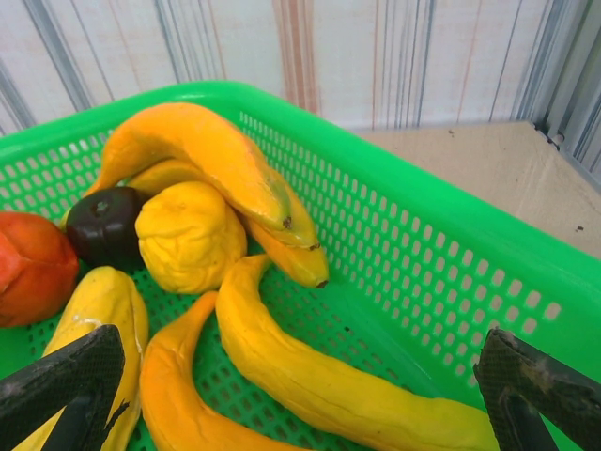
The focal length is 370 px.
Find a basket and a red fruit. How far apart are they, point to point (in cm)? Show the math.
Basket: pixel (435, 268), depth ≈ 17.7 cm
Red fruit: pixel (38, 258), depth ≈ 22.4 cm
Offset across the image ≈ 22.4 cm
Depth offset = 22.4 - 17.7 = 4.7 cm
Distance = √(offset across the image² + depth offset²) = √(22.4² + 4.7²) = 22.9 cm
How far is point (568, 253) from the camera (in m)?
0.136
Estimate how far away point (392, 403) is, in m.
0.162
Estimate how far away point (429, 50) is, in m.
0.399
